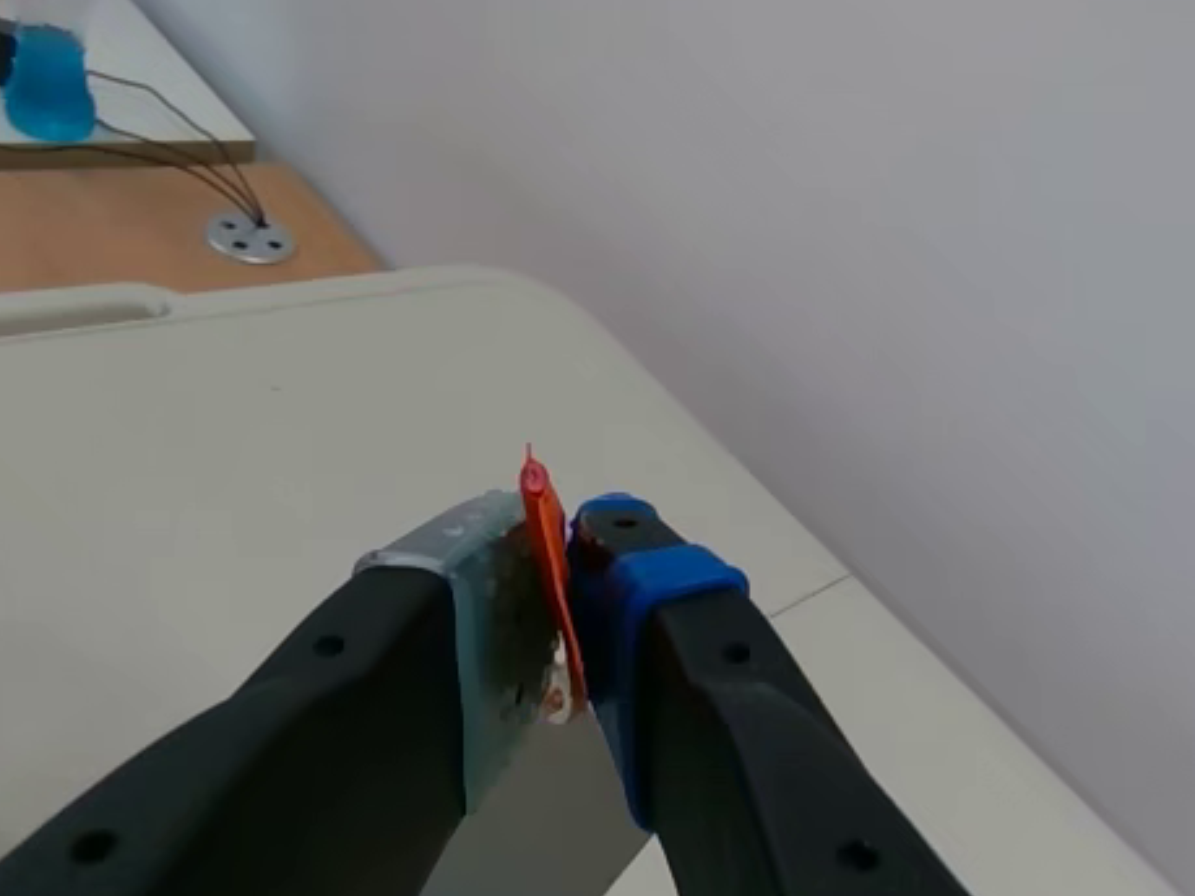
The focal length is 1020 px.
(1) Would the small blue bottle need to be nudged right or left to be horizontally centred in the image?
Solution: Right.
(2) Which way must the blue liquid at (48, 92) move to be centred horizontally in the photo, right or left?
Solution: Right.
